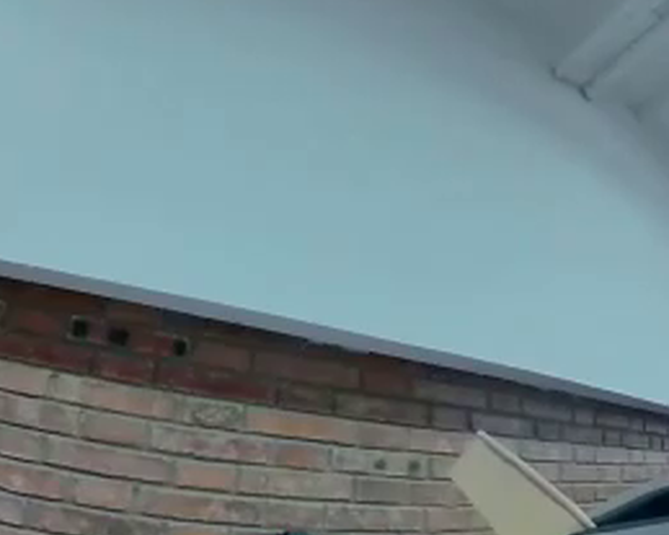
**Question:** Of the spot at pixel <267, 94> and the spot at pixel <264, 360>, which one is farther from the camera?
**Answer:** the spot at pixel <267, 94>

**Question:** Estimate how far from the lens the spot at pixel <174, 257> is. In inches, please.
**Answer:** 24 inches

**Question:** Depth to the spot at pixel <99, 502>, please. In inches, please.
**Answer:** 20 inches

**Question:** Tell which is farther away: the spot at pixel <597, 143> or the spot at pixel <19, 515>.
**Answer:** the spot at pixel <597, 143>

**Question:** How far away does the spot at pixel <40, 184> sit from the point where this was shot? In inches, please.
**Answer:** 23 inches

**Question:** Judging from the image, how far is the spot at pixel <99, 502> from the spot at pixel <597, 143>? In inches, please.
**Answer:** 84 inches

